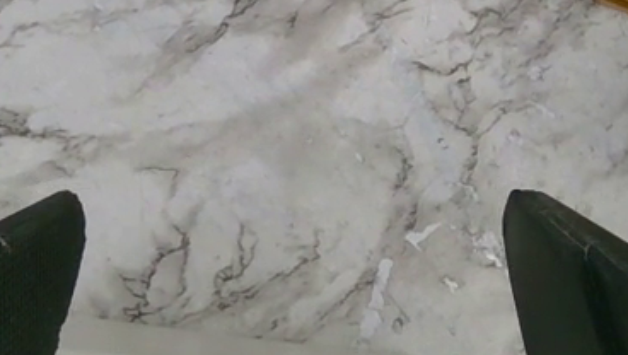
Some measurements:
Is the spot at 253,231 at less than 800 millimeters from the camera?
yep
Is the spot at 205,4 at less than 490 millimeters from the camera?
yep
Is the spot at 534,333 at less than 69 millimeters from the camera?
nope
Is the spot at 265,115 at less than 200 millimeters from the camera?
nope
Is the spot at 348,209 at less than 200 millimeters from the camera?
nope
